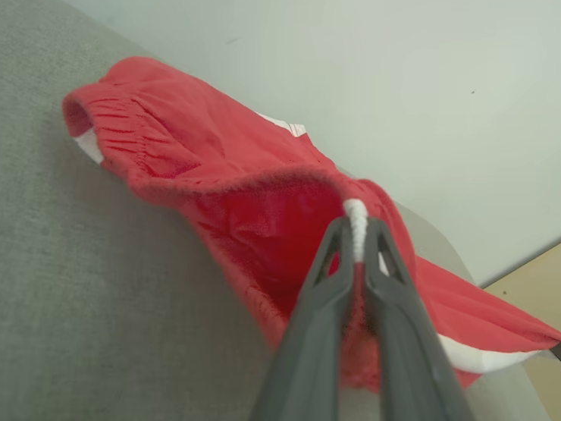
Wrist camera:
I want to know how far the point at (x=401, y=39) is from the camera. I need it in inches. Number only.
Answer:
21.4
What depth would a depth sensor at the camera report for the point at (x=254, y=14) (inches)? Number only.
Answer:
19.2
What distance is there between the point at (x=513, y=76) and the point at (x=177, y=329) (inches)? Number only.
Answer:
28.4
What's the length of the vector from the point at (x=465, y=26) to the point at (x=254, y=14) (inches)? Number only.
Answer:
13.1
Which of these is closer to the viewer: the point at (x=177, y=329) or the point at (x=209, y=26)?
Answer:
point at (x=177, y=329)
